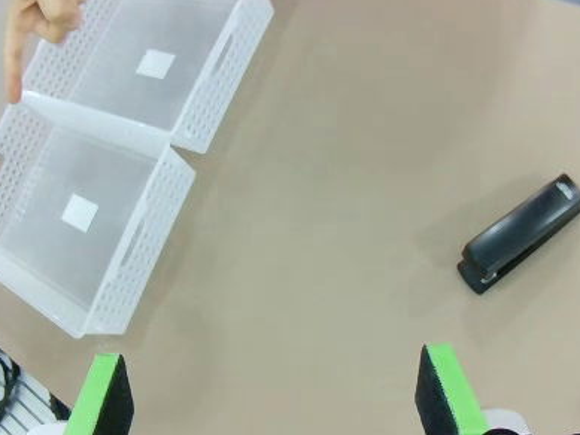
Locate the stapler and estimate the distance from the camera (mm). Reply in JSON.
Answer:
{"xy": [519, 233], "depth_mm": 388}

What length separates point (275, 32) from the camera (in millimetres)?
595

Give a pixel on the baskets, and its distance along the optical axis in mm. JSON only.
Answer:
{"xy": [70, 221], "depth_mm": 625}

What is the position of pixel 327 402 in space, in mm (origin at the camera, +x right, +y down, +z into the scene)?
(34, 163, 455)

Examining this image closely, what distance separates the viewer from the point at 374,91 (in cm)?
52.6

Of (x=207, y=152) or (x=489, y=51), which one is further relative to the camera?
(x=207, y=152)

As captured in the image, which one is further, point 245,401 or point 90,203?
point 90,203

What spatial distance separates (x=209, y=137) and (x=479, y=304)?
32.6cm

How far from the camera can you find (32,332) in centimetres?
60.3

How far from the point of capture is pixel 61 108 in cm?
59.5

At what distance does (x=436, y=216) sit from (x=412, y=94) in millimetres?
127

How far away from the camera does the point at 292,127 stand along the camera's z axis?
54.8cm

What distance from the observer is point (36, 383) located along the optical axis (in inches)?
29.44

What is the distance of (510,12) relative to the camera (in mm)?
495

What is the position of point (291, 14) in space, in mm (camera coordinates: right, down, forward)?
(3, -234, 593)

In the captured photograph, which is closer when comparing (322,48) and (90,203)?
(322,48)

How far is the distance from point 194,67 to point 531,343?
47.1cm

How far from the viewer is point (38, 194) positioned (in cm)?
66.1

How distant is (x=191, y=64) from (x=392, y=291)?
36.0 cm
